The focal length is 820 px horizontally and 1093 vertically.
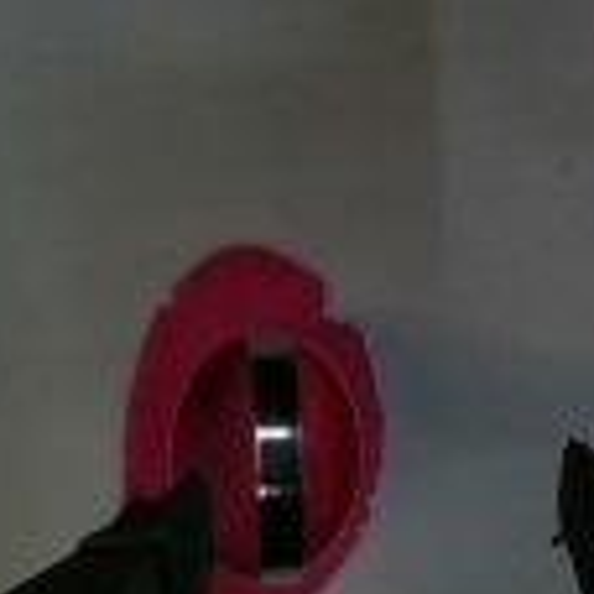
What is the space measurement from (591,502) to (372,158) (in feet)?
0.63

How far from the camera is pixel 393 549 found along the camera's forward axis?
29.2 centimetres

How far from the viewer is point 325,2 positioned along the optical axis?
0.31m

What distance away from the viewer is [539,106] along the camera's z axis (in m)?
0.32

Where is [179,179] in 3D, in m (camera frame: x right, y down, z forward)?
(-0.041, -0.031, 0.298)

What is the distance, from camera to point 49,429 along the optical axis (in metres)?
0.28

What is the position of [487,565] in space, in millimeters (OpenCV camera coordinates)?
(71, 75, 294)

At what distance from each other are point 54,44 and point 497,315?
0.578 ft

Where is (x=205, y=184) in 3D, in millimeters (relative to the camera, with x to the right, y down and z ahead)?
(-32, -29, 299)

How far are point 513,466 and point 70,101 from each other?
18.8 cm

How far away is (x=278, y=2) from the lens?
309mm

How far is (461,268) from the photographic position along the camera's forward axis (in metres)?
0.31

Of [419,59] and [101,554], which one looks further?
[419,59]

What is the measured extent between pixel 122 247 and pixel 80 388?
1.57 inches

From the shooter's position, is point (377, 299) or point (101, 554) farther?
point (377, 299)

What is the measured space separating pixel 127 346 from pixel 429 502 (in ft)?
0.38

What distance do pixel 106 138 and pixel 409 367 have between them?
0.408 feet

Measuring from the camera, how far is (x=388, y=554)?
29.1 cm

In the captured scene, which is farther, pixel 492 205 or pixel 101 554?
pixel 492 205

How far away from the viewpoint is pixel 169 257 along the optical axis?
0.29 meters

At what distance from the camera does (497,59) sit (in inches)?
12.49
